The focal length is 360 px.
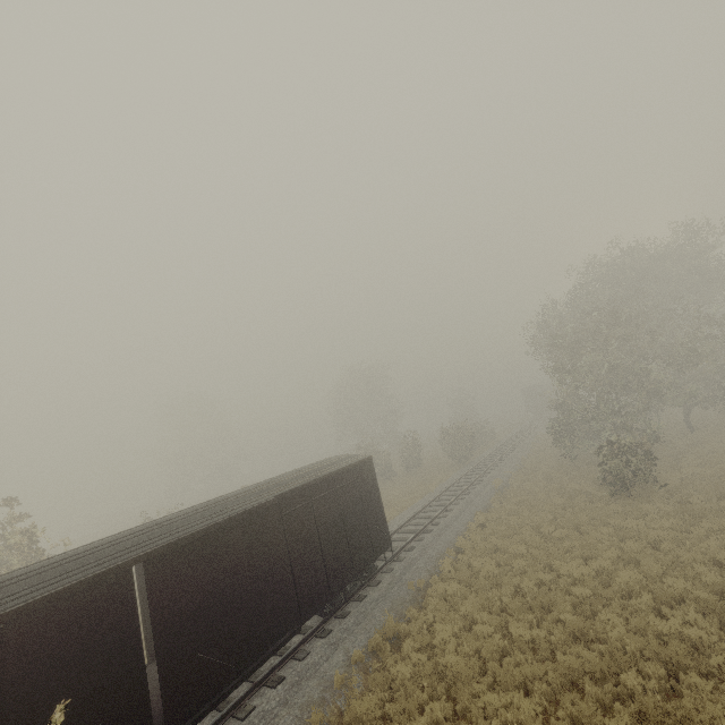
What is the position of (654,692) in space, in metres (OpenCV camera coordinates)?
(6.28, 7.11, 7.81)

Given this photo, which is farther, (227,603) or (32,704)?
(227,603)

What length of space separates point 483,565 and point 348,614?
5581mm

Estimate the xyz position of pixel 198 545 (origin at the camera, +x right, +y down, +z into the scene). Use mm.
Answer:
(-3874, 4329, 8578)

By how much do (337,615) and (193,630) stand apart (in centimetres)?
603

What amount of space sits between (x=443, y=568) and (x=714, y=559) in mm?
8837

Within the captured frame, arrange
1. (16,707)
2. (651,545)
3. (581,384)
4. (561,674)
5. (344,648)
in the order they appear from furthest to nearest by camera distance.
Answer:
(581,384) > (651,545) > (344,648) > (561,674) > (16,707)

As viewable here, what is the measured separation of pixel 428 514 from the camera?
21.3 m

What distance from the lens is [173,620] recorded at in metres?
7.75

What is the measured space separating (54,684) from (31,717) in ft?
1.36

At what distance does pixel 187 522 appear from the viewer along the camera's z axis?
29.7 ft

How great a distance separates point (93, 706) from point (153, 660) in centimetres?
442

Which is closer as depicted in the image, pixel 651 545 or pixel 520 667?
pixel 520 667

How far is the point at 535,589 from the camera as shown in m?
11.9

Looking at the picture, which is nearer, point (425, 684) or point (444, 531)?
point (425, 684)

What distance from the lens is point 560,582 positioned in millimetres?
12102

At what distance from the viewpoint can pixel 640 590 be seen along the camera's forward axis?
10.6 meters

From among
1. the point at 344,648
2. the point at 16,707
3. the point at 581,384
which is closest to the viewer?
the point at 16,707

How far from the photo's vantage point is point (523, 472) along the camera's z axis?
2653cm

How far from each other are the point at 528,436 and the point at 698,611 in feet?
107

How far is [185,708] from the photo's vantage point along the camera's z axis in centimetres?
748

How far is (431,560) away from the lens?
614 inches

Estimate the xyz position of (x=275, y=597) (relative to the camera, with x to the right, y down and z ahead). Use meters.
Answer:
(-2.36, 6.40, 9.88)
